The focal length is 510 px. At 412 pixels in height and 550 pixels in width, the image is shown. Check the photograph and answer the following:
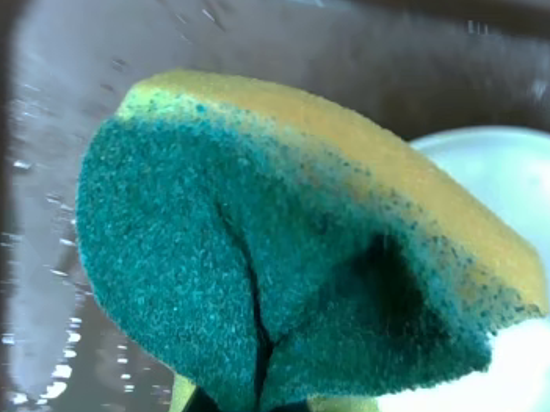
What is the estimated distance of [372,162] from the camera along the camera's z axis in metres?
0.071

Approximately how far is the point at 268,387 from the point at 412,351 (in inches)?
0.85

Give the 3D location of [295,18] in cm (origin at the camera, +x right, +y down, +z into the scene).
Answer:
(0.7, -6.7, 18.3)

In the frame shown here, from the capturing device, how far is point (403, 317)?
0.231 ft

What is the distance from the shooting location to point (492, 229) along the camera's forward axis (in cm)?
7.6

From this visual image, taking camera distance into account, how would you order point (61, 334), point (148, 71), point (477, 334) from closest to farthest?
point (477, 334) < point (148, 71) < point (61, 334)

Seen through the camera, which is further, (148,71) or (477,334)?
(148,71)

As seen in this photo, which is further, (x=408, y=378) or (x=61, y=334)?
(x=61, y=334)

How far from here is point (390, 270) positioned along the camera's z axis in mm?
70

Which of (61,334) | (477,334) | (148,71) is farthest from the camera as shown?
(61,334)

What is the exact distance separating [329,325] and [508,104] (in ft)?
0.555

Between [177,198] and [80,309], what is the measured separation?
14.9 centimetres

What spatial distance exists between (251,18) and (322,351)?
0.138 m

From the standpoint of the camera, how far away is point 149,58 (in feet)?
0.583

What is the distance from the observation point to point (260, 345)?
0.075 m

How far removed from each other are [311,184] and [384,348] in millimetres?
25

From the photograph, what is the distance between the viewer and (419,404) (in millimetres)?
252

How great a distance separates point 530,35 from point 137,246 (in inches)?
7.33

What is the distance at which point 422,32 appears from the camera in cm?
19.3

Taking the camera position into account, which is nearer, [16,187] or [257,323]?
[257,323]

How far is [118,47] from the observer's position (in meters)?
0.175

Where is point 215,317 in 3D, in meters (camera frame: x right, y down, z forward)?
(-0.009, 0.017, 0.075)

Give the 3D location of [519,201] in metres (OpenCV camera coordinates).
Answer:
(0.103, -0.002, 0.218)
